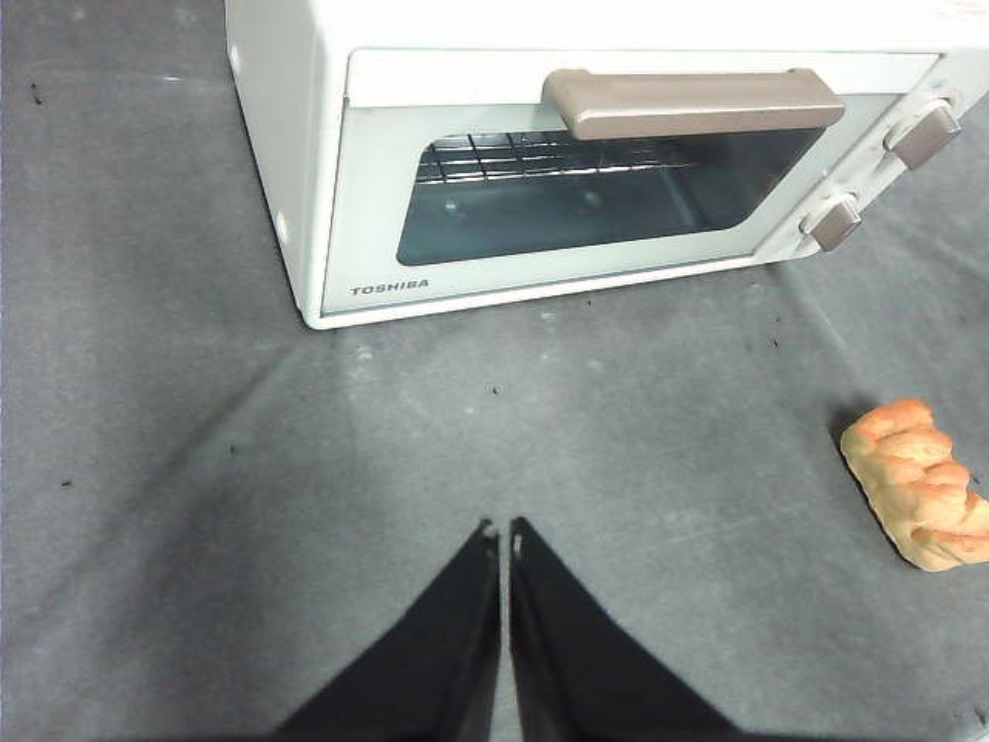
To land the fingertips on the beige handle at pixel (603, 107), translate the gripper 3.6 centimetres right, 7.2 centimetres up and 16.2 centimetres forward.
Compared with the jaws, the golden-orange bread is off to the right.
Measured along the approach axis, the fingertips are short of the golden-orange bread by 26.9 centimetres.
